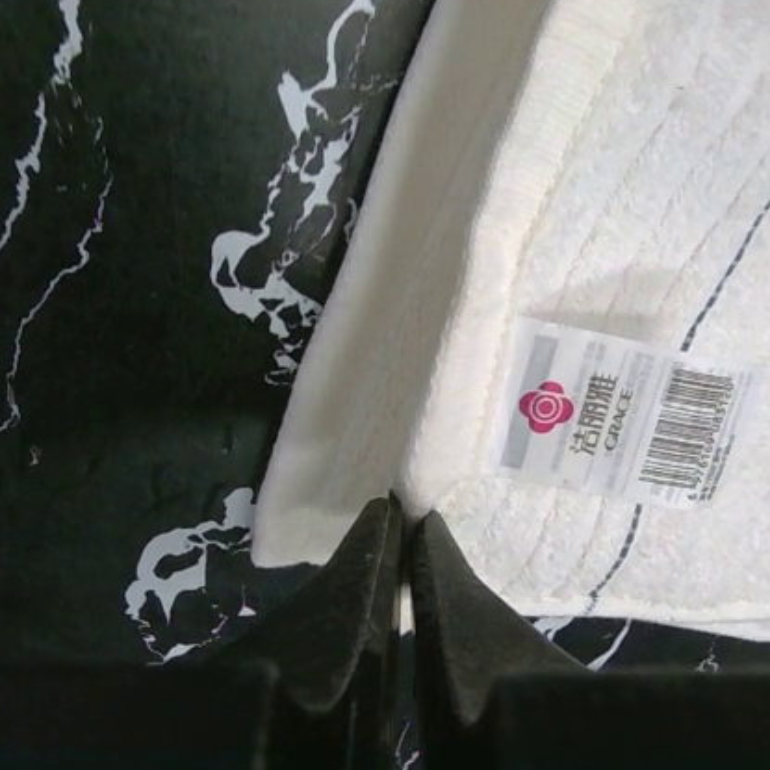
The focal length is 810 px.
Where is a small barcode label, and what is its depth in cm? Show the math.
Position in the image: (694, 405)
Edges: (671, 487), (705, 374)
Apparent size = √((705 - 671)² + (487 - 374)²) = 118 px
Physical size ≈ 3.1 cm
Depth = focal length × physical size / apparent size = 810 × 3.1 / 118 = 21.3 cm
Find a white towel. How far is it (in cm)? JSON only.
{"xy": [717, 136], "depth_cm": 16.2}
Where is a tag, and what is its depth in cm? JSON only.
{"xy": [618, 418], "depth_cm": 19.0}
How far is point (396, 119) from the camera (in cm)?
14.0
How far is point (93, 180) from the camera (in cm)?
13.2
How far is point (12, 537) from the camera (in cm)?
16.2
